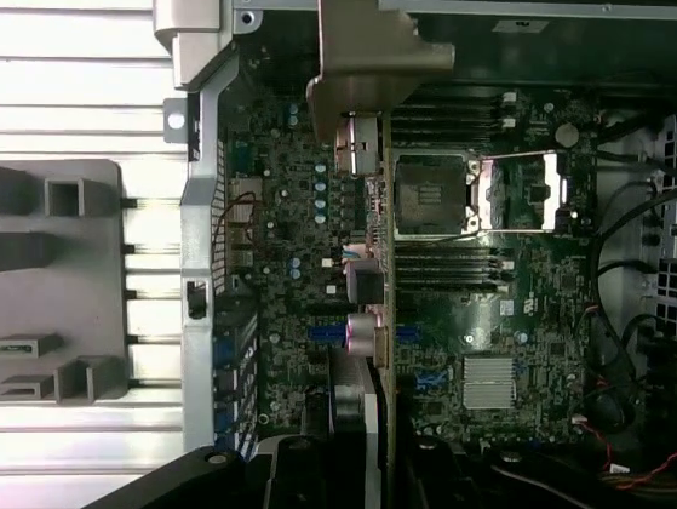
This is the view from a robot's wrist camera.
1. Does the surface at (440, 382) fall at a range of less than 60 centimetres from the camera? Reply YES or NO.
YES.
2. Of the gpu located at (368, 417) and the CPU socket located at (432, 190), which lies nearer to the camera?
The gpu.
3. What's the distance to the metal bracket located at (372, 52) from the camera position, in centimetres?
Approx. 9.7 centimetres.
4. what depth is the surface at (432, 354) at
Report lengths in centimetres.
Approx. 40.6 centimetres.
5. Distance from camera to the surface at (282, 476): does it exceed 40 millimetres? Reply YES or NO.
YES.
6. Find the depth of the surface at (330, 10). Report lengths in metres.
Approx. 0.099 metres.
